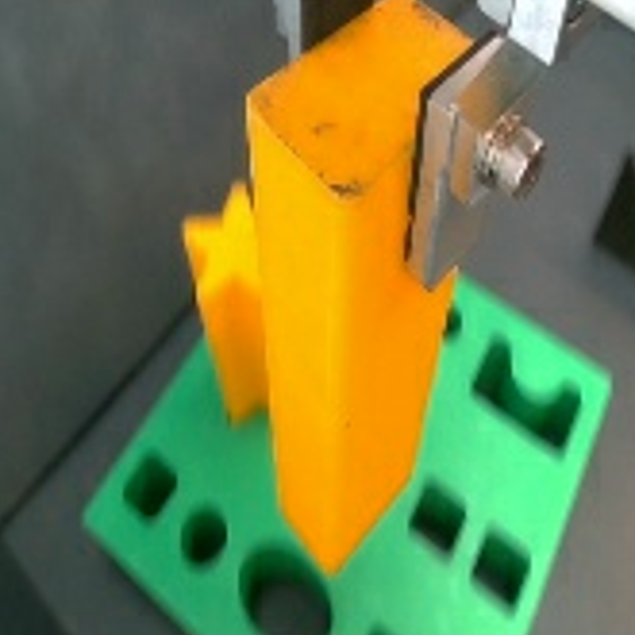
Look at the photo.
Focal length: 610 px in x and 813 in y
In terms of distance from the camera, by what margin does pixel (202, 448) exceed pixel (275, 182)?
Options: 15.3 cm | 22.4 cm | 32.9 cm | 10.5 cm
22.4 cm
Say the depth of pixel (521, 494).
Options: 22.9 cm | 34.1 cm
34.1 cm
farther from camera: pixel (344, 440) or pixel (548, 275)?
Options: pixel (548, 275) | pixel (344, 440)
pixel (548, 275)
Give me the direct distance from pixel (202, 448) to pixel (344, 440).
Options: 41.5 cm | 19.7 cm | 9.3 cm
19.7 cm
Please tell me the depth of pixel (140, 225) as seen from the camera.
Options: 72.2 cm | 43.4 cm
43.4 cm
